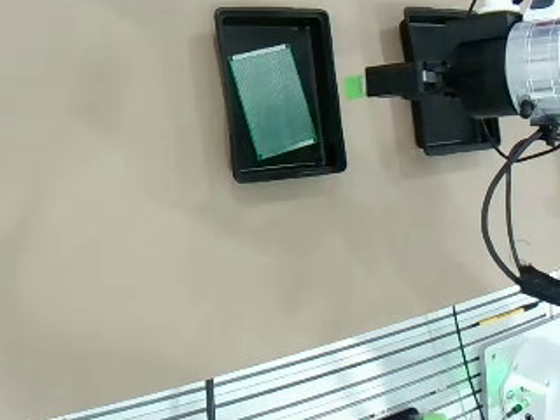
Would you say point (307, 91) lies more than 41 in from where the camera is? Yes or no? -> no
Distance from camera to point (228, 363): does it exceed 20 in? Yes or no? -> yes
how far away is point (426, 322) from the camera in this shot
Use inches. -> 37.9 in or so.
